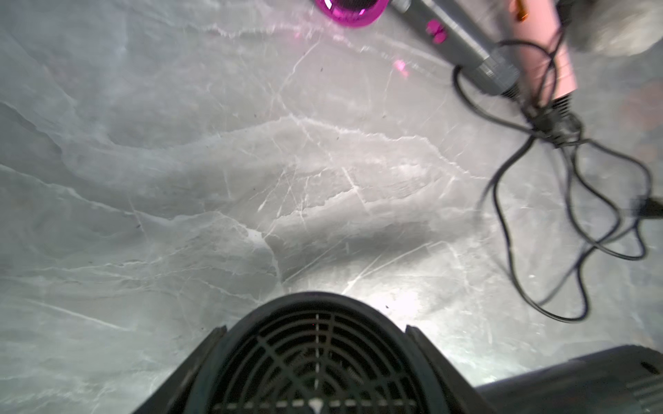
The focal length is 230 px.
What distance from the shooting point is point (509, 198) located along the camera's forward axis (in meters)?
0.269

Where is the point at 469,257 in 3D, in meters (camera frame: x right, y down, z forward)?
(0.159, 0.050, 0.248)

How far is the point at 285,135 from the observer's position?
0.682ft

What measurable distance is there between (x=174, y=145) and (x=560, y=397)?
261mm

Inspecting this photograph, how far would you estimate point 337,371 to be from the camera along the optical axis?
69 mm

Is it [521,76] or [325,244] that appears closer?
[325,244]

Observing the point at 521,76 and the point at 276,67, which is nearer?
the point at 276,67

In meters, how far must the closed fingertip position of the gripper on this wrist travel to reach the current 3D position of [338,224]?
0.125

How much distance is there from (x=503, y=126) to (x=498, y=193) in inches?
3.04

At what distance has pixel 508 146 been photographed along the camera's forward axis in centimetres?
27.6

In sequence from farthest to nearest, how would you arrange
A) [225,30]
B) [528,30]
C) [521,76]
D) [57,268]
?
[521,76]
[528,30]
[225,30]
[57,268]

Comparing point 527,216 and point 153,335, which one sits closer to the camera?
point 153,335

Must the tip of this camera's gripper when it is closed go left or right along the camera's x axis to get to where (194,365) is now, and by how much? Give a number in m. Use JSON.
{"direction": "left", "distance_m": 0.038}

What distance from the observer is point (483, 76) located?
0.824 feet

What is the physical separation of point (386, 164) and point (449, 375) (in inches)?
7.43

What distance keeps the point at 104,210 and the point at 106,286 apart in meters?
0.052

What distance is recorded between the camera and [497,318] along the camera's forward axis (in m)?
0.251

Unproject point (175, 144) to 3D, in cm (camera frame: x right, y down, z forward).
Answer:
(-11.5, -4.8, 18.5)

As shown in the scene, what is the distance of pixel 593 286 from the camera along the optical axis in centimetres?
29.3

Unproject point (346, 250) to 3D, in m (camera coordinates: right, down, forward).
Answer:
(0.024, 0.036, 0.214)

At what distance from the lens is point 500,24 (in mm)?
282

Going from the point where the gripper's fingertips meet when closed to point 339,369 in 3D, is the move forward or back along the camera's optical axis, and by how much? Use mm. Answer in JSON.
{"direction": "back", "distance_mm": 25}

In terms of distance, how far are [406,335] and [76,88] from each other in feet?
0.855

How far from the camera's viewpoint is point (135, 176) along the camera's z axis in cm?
17.6

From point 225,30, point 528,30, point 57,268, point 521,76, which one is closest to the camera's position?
point 57,268

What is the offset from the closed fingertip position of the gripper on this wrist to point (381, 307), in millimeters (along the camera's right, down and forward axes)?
(57, 37, 123)

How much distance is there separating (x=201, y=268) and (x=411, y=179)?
207 millimetres
